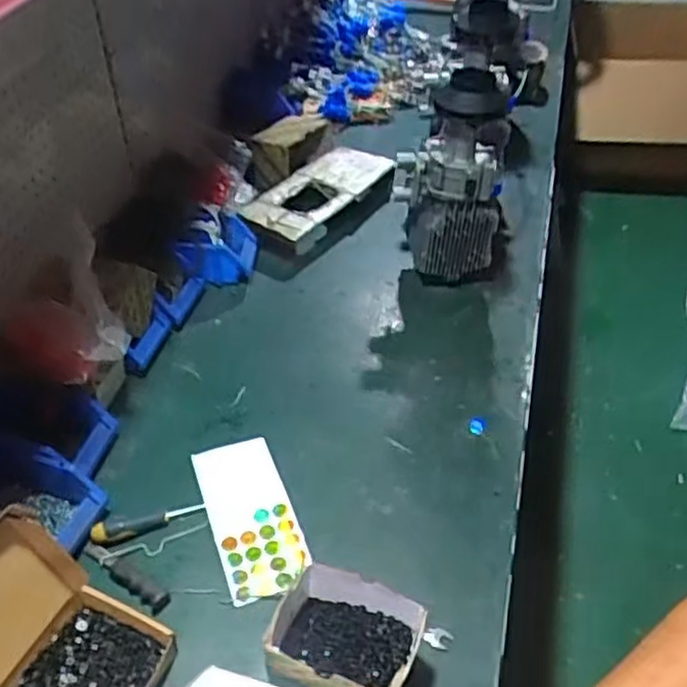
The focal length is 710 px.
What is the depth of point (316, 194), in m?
1.367
